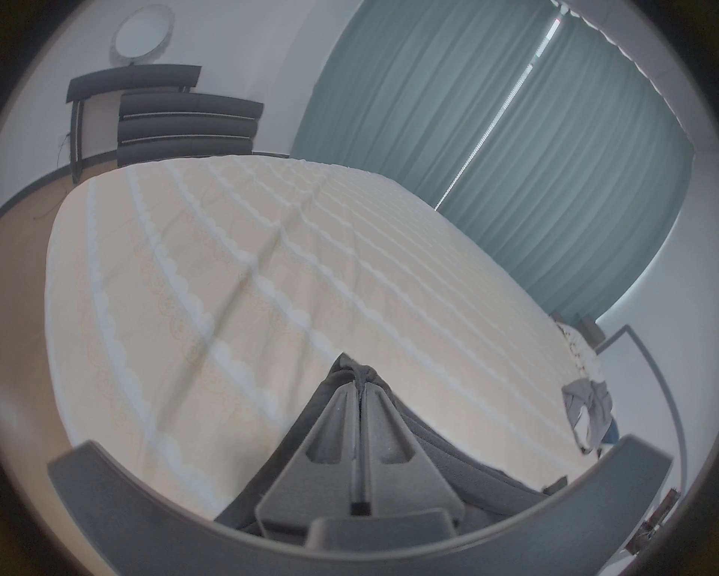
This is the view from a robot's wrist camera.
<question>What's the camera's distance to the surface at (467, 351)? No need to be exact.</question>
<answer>~283 mm</answer>
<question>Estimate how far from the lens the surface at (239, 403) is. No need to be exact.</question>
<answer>~116 mm</answer>
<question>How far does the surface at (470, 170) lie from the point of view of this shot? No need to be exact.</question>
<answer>~1165 mm</answer>
